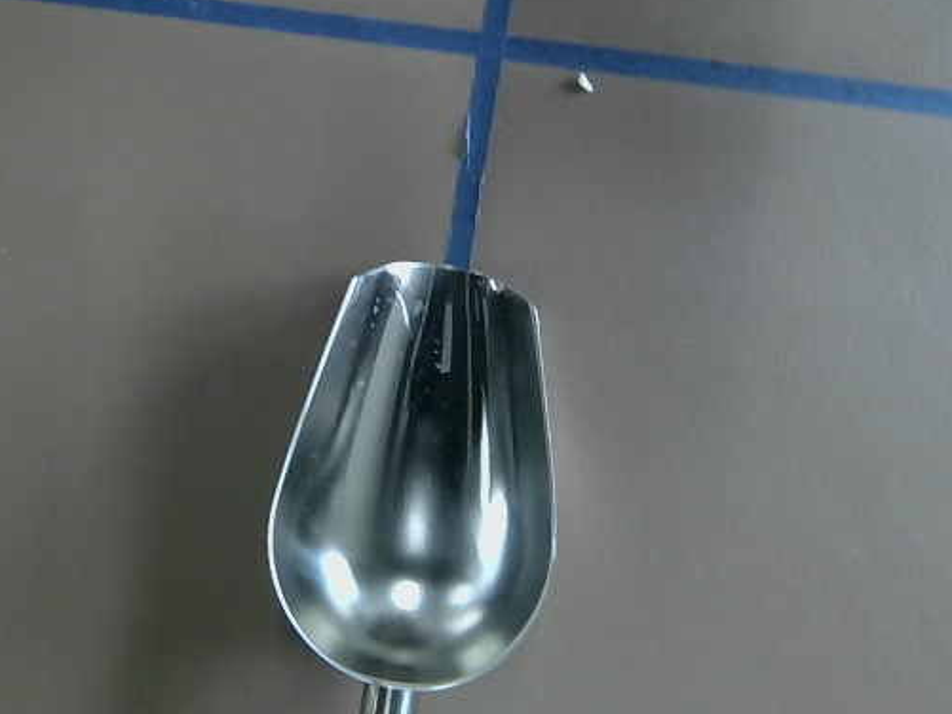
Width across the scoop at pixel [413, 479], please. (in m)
Roughly 0.097 m
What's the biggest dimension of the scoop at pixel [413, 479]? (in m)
Roughly 0.149 m
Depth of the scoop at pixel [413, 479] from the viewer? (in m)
Roughly 0.314 m
